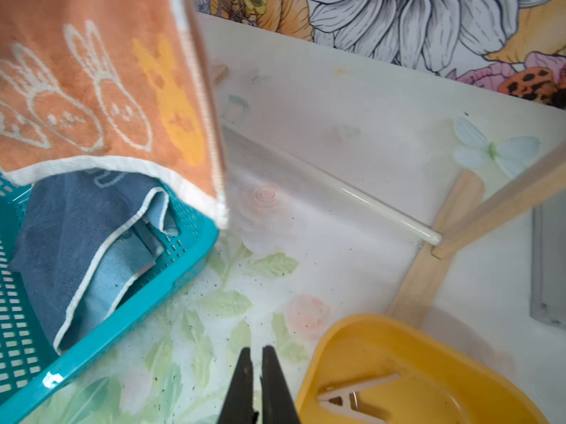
| the wooden clothespin at [353, 394] range from camera | 8.6 inches. |
| pixel [467, 13] z distance from camera | 14.7 inches. |
| distance to pixel [270, 90] minus distance to pixel [133, 403] | 8.2 inches. |
